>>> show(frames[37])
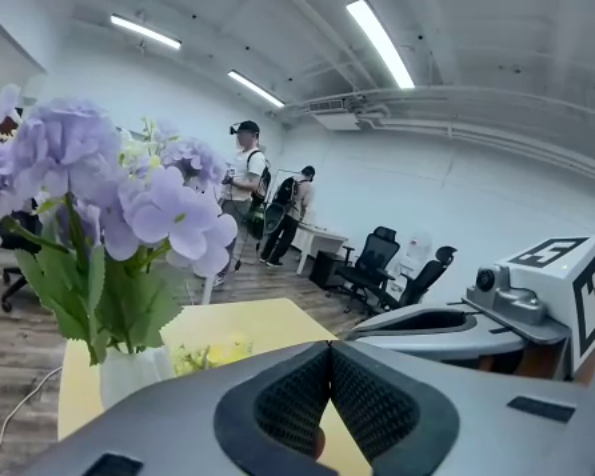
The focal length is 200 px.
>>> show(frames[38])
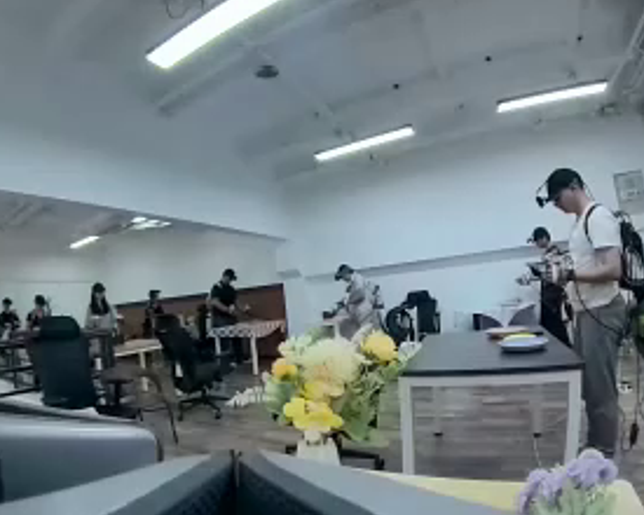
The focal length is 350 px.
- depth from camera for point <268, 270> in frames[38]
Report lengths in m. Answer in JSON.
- {"answer_m": 6.50}
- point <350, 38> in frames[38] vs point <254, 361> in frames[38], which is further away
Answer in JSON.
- {"answer": "point <254, 361> in frames[38]"}
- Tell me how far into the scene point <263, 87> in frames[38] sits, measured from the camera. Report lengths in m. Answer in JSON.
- {"answer_m": 4.17}
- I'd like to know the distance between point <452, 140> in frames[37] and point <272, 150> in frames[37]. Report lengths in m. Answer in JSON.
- {"answer_m": 4.89}
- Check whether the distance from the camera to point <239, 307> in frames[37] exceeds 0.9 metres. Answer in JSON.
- {"answer": false}
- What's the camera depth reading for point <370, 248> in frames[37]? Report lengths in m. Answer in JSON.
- {"answer_m": 3.12}
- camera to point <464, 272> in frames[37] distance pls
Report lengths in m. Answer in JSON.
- {"answer_m": 2.52}
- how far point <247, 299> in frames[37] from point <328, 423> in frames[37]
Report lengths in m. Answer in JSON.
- {"answer_m": 1.99}
